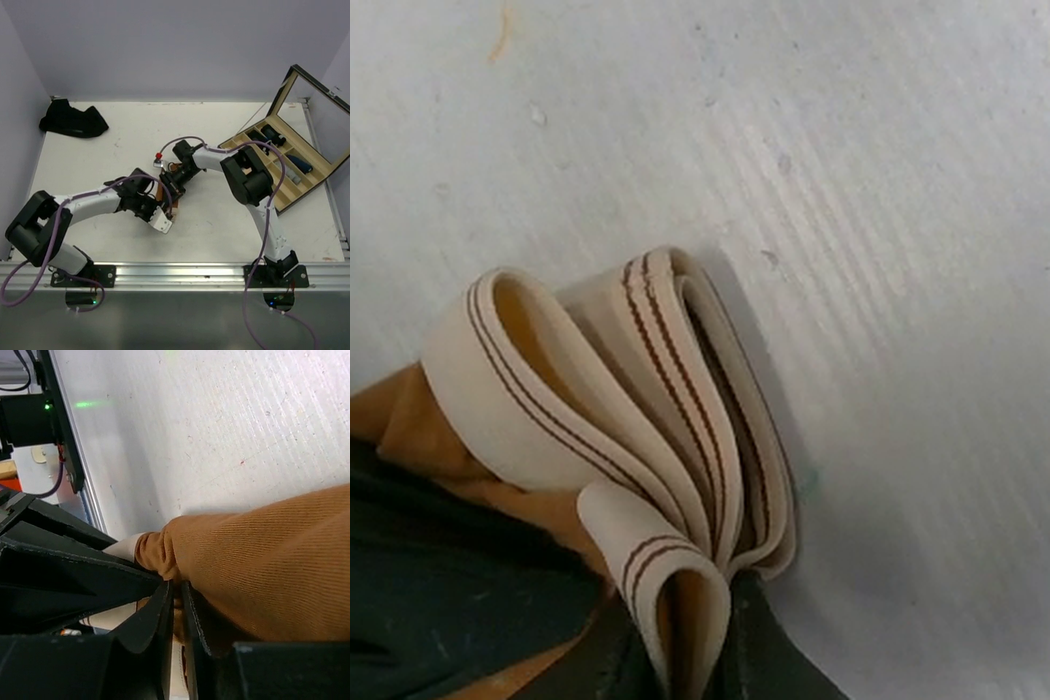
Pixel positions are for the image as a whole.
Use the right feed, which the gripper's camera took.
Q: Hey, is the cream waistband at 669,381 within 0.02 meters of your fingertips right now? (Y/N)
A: N
